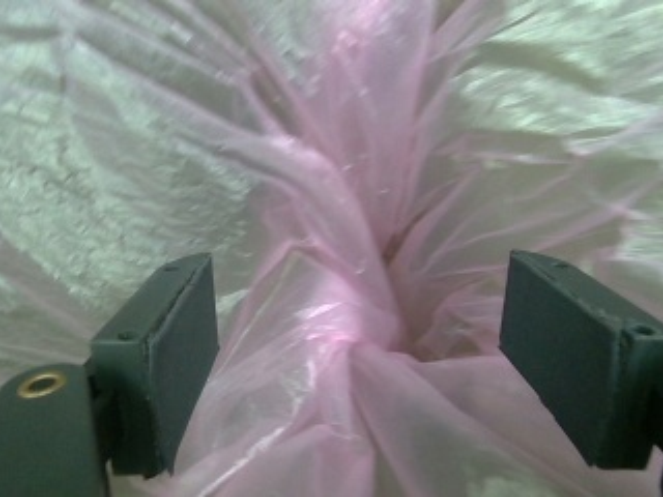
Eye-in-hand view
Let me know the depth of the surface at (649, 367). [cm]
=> 6.7cm
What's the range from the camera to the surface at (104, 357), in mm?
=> 65mm
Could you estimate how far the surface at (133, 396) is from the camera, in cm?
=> 6.6cm
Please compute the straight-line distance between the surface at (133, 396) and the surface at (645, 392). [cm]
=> 7.7cm
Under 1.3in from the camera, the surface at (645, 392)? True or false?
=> false
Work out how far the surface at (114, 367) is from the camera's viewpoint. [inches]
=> 2.6in
